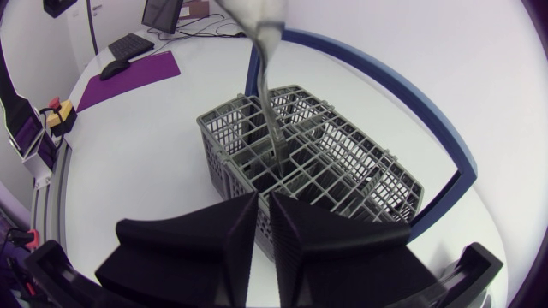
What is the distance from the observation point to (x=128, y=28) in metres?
1.217

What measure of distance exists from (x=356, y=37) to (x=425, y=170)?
507mm

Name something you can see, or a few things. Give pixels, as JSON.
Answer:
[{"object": "silver utensil", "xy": [271, 121]}]

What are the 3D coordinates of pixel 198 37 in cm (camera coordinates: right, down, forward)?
(-31.5, -49.7, 76.7)

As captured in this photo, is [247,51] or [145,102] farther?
[247,51]

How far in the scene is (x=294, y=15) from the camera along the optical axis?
0.781m

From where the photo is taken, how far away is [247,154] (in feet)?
0.551

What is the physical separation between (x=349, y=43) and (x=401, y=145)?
1.448ft

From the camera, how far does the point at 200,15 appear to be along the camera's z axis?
166.3 cm

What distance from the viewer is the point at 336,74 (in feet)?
1.989

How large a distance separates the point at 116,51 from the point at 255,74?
0.878 meters

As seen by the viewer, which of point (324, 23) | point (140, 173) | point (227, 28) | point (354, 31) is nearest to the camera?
point (140, 173)

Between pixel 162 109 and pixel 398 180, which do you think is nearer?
pixel 398 180

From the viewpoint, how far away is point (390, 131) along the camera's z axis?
1.381 feet

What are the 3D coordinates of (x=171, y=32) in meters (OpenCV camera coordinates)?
(-0.378, -0.449, 0.618)

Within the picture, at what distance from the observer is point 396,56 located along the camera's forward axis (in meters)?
0.471

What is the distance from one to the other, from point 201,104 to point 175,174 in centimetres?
18.4

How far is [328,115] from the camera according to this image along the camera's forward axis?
219 millimetres
